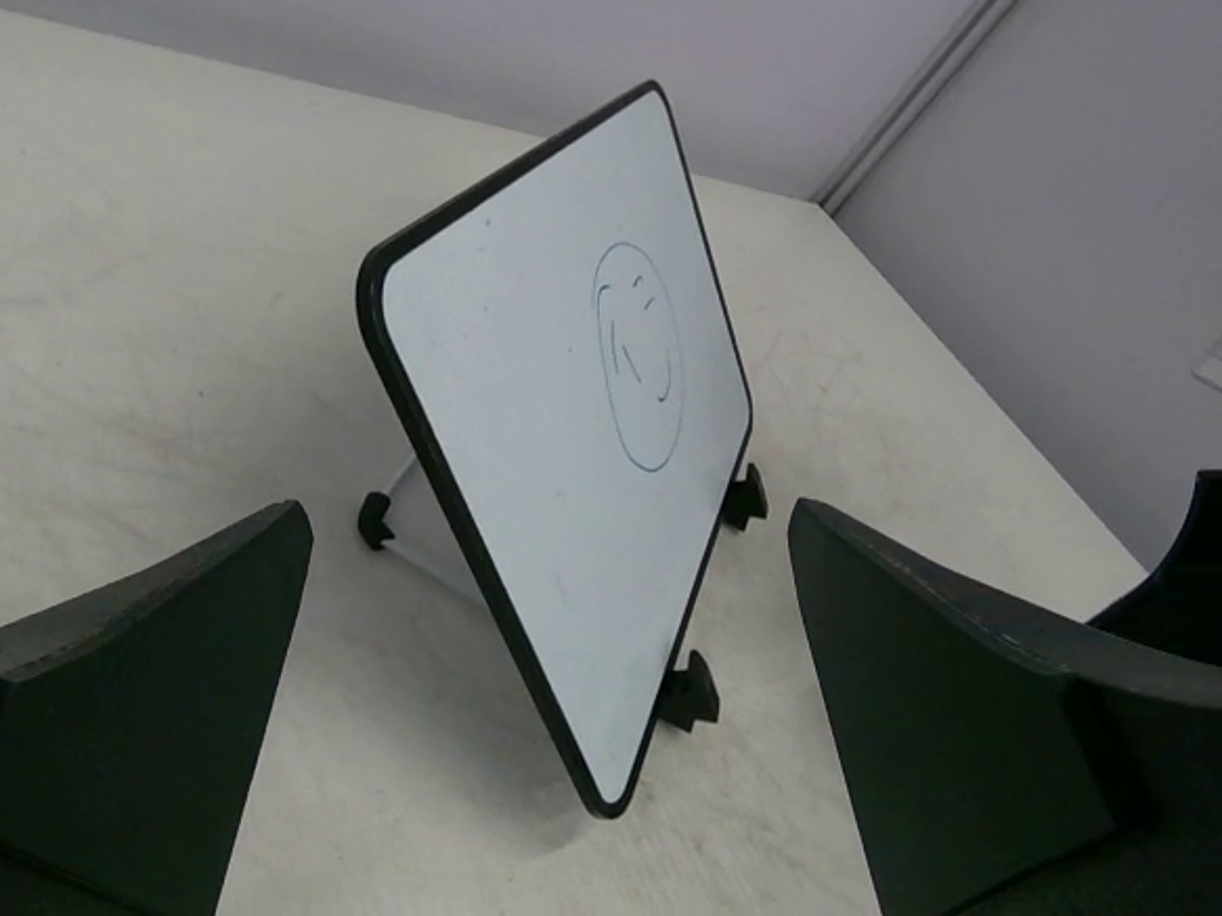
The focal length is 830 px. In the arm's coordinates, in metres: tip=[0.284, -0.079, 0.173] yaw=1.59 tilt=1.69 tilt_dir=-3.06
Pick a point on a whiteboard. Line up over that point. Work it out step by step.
Whiteboard: pixel (543, 319)
Spot straight below the gripper: (296, 834)
Offset right in the image ≈ 0.022 m
Offset up in the image ≈ 0.133 m
Image right, in the arm's axes = (cos(yaw), sin(yaw)) = (cos(1.59), sin(1.59)) = (-0.019, 1.000)
Image up, in the arm's axes = (-sin(yaw), cos(yaw)) = (-1.000, -0.019)
Move = offset right × image right + offset up × image up = 0.022 × (-0.019, 1.000) + 0.133 × (-1.000, -0.019) = (-0.133, 0.019) m
New position = tip + move = (0.284, -0.079) + (-0.133, 0.019) = (0.151, -0.060) m
Length of the move = √((-0.133)² + 0.019²) = 0.134 m
Lined up before the move (within 0.02 m)? 0.134 ≥ 0.02, so no
